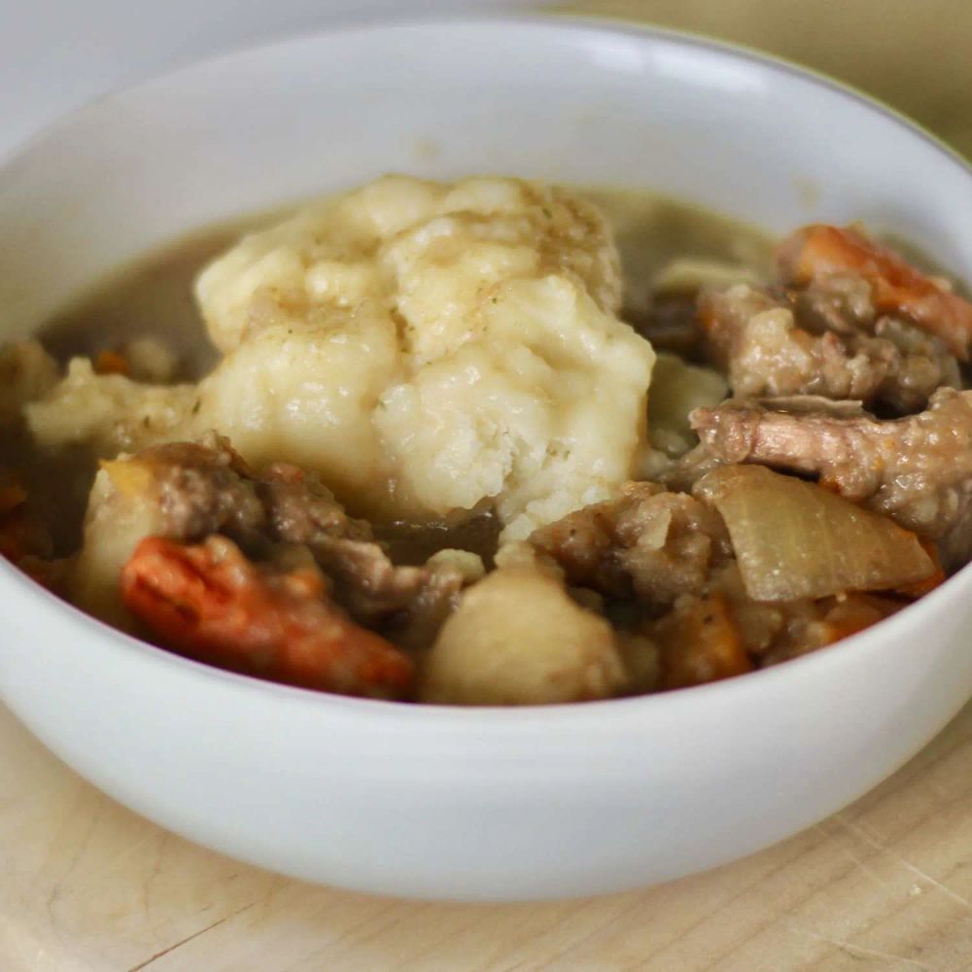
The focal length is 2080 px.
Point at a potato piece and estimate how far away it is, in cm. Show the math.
Position in the image: (521, 647)
Endpoints: (432, 649), (616, 645)
Span in pixels = √((616 - 432)² + (649 - 645)²) = 184 px
Real span ≈ 2.2 cm
Depth = focal length · real span / span in pixels = 2080 · 2.2 / 184 = 24.9 cm
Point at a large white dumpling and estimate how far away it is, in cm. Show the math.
Position in the image: (407, 356)
Endpoints: (28, 414), (645, 341)
Span in pixels = √((645 - 28)² + (414 - 341)²) = 621 px
Real span ≈ 9.0 cm
Depth = focal length · real span / span in pixels = 2080 · 9.0 / 621 = 30.1 cm
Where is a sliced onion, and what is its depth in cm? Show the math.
Position in the image: (808, 538)
Endpoints: (695, 491), (924, 578)
Span in pixels = √((924 - 695)² + (578 - 491)²) = 245 px
Real span ≈ 3.2 cm
Depth = focal length · real span / span in pixels = 2080 · 3.2 / 245 = 27.2 cm
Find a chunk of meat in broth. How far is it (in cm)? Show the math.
Position in the image: (275, 528)
Endpoints: (106, 464), (456, 598)
Span in pixels = √((456 - 106)² + (598 - 464)²) = 375 px
Real span ≈ 4.9 cm
Depth = focal length · real span / span in pixels = 2080 · 4.9 / 375 = 27.2 cm
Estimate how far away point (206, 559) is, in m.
0.258
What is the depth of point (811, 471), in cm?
28.3
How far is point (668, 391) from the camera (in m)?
0.315
